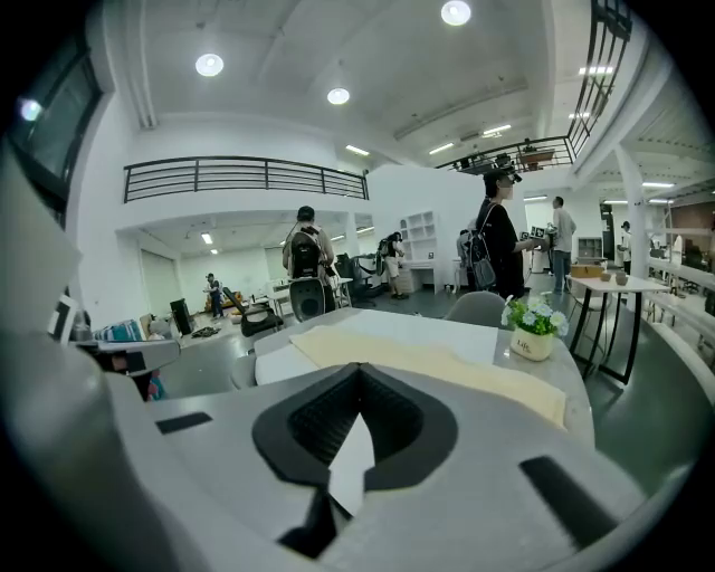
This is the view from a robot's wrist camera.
From the camera, how far is the spot at [430, 254] (feet)?
Answer:
Approx. 12.6 feet.
please estimate depth for the spot at [499, 303]
(Unit: feet)
Answer:
Approx. 2.4 feet.
Camera distance of the spot at [298, 177] (feet)?
Answer:
Approx. 12.3 feet.
Depth estimate for the spot at [460, 189], please. (Unit: feet)
Answer:
Approx. 10.2 feet.
The spot at [248, 177]: more than 16 feet from the lens or not? Answer yes or no.
Answer:
No.
Could you estimate how far the spot at [374, 203] is from the camera (feet)?
Answer:
Approx. 15.5 feet.
The spot at [273, 156] — depth (feet)?
Answer:
Approx. 10.9 feet.
Please determine how far apart the spot at [273, 156] and the spot at [430, 254] are. (Unit: feet)
Answer:
Approx. 14.8 feet.
